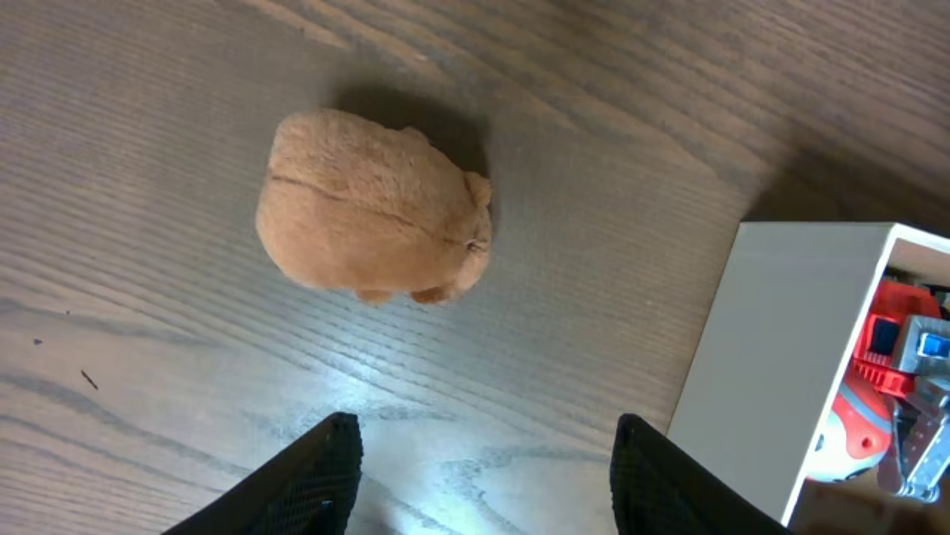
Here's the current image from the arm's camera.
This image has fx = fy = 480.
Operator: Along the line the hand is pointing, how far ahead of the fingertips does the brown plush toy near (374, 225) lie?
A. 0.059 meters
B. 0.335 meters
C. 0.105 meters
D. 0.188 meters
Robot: C. 0.105 meters
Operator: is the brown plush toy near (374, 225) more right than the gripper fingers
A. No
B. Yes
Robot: A. No
